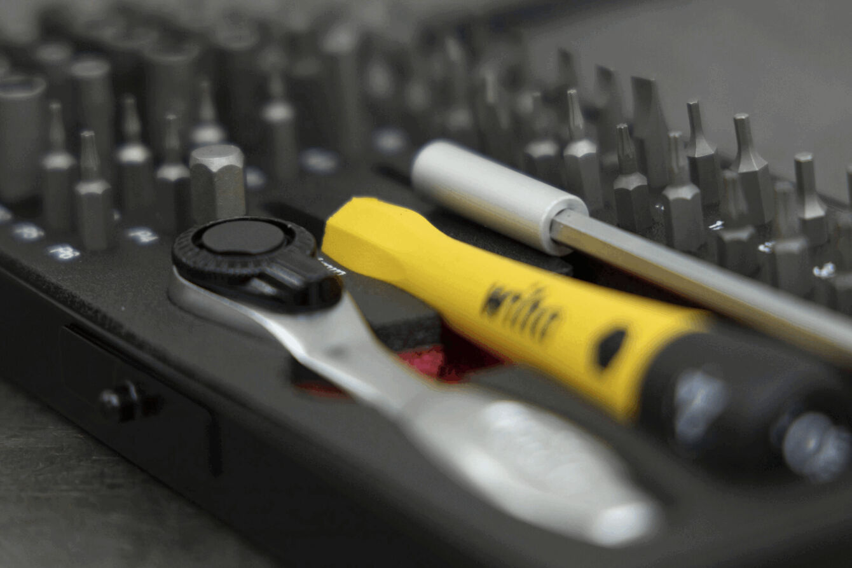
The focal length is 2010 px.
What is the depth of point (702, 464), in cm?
26.8
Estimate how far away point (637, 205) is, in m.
0.336
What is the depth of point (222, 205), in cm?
33.8
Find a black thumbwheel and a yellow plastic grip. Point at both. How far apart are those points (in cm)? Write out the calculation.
Black thumbwheel: at (257, 263), depth ≈ 30.4 cm
Yellow plastic grip: at (514, 303), depth ≈ 29.6 cm
Difference in the image plane ≈ 3.9 cm
Depth difference = 30.4 − 29.6 = 0.8 cm
Straight-line distance = √(difference in the image plane² + depth difference²) = √(3.9² + 0.8²) = 4.0 cm
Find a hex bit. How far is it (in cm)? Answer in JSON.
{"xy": [58, 175], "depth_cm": 35.1}
